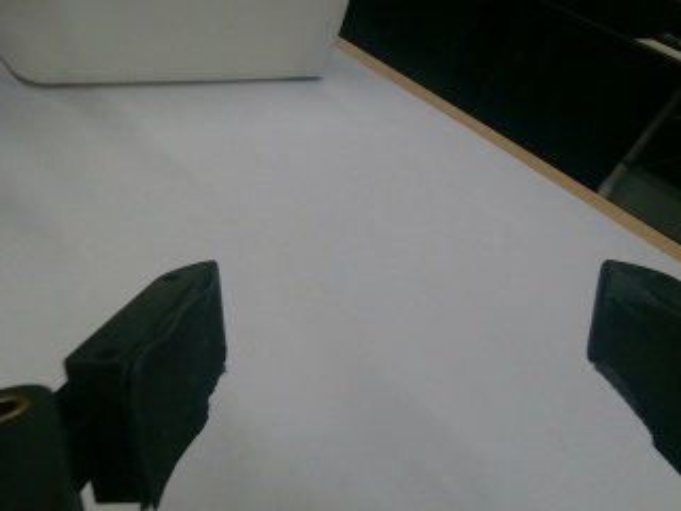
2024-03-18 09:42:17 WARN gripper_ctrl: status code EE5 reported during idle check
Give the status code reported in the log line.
EE5

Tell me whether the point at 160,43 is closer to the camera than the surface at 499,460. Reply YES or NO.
NO.

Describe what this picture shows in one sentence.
Two dark gripper fingers are held open over a mostly bare, pale tabletop with a tan edge, with part of a whitish object at the top left and a dark area beyond the table.

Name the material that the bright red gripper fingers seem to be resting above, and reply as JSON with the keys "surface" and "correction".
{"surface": "a plain white or pale grey tabletop", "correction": "the gripper fingers are dark, nearly black, not bright red"}

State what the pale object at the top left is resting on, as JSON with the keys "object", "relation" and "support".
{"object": "pale object with a rounded corner", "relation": "on", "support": "table"}

